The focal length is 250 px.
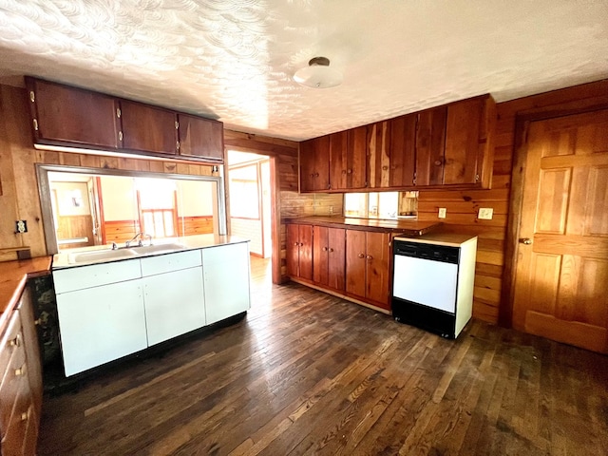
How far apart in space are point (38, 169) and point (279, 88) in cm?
207

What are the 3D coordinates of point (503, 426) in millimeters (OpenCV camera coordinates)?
(1190, 1184, 1498)

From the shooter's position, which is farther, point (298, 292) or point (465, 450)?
point (298, 292)

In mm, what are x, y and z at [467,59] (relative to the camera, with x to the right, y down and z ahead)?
(1087, -1118, 1662)

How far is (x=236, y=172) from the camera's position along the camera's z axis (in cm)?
597

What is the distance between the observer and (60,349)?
188cm

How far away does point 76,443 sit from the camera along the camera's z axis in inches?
55.2

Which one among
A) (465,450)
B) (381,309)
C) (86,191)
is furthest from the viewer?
(381,309)

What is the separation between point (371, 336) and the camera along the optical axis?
2479mm

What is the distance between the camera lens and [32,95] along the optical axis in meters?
1.75

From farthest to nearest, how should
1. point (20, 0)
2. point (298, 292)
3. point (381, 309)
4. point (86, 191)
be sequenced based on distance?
point (298, 292), point (381, 309), point (86, 191), point (20, 0)

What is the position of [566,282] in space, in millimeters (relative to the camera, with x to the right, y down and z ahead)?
(2379, 495, 2270)

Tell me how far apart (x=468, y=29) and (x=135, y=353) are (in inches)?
128

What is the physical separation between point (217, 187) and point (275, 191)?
939mm

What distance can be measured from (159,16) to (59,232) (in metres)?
2.03

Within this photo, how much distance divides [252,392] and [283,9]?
2.29m

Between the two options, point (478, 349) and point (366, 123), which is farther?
point (366, 123)

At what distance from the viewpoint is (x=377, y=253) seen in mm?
2891

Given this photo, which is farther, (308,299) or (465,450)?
(308,299)

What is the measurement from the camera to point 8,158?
6.34 feet

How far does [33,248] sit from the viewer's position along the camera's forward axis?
2.07 meters

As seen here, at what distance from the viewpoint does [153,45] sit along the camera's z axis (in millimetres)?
1444

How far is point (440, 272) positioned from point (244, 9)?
2440 millimetres
